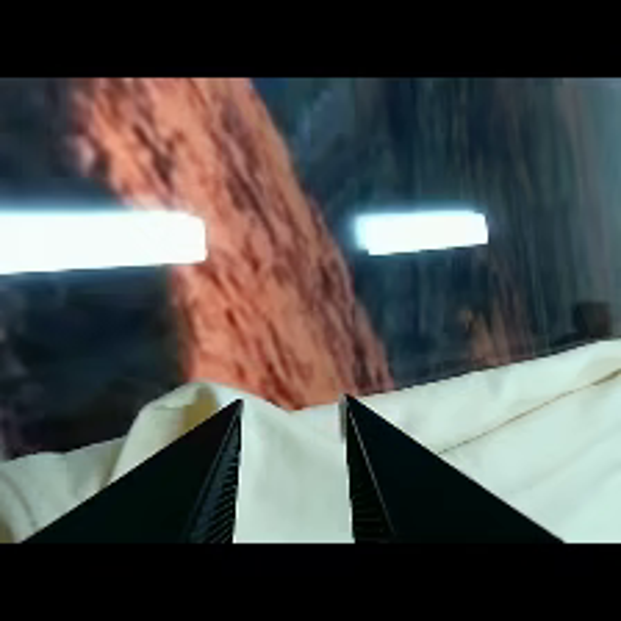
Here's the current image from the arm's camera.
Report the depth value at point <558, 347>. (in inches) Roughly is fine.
Approx. 17 inches

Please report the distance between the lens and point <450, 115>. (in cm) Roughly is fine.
Approx. 37 centimetres

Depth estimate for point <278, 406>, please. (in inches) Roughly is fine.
Approx. 11 inches

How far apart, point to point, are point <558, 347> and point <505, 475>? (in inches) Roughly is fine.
Approx. 4 inches

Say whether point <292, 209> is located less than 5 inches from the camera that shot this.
No

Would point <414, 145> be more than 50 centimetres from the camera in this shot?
No

